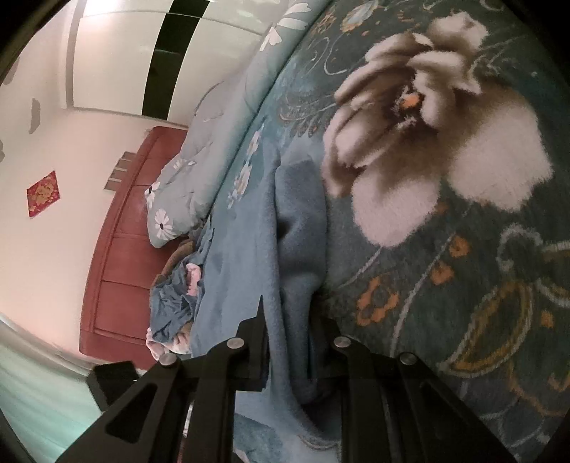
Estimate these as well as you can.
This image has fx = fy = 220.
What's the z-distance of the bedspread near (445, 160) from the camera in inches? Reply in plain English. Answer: The camera is 2.5 inches from the bedspread near (445, 160).
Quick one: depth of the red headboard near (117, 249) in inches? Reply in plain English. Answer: It's roughly 37.4 inches from the lens.
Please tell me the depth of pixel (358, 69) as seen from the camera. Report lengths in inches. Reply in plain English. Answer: Around 5.0 inches.
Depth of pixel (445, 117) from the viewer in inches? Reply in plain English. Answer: It's about 2.5 inches away.
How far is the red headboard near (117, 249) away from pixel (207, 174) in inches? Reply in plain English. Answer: Around 29.5 inches.
